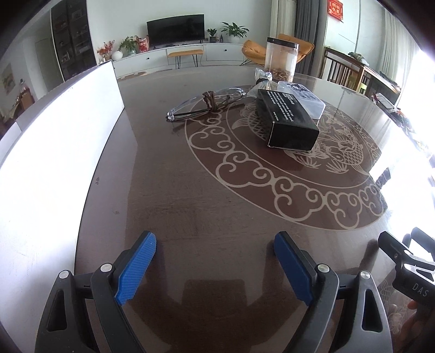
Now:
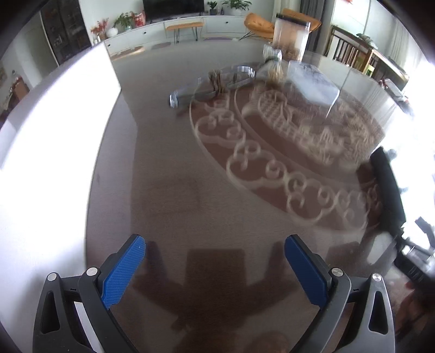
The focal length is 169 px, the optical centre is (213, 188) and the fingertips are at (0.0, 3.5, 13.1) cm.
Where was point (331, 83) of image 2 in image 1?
[318, 98]
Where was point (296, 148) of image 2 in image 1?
[282, 156]
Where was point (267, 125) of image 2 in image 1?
[255, 138]
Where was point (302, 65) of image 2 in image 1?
[290, 84]
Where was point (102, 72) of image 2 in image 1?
[108, 88]
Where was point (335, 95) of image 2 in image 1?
[321, 109]
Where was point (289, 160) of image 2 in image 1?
[276, 167]
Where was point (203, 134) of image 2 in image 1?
[196, 146]
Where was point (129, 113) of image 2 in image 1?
[130, 129]
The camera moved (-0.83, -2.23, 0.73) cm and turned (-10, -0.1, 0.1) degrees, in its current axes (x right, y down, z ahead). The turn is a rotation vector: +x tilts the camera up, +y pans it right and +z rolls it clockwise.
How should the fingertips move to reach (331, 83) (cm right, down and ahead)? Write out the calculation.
Same point in image 1: (318, 98)
Lens distortion: too large to triangulate
Depth ≈ 16.0 cm
Right of the camera ≈ 16.8 cm
Down from the camera ≈ -15.1 cm
Offset = (right, down, depth) − fingertips = (16.8, -15.1, 16.0) − (0.0, 3.5, 13.1) = (16.8, -18.6, 2.9) cm
Between the fingers? no
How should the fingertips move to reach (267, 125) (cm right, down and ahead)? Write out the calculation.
Same point in image 1: (255, 138)
Lens distortion: too large to triangulate
Depth ≈ 16.2 cm
Right of the camera ≈ 5.6 cm
Down from the camera ≈ -6.7 cm
Offset = (right, down, depth) − fingertips = (5.6, -6.7, 16.2) − (0.0, 3.5, 13.1) = (5.6, -10.2, 3.1) cm
Between the fingers? no
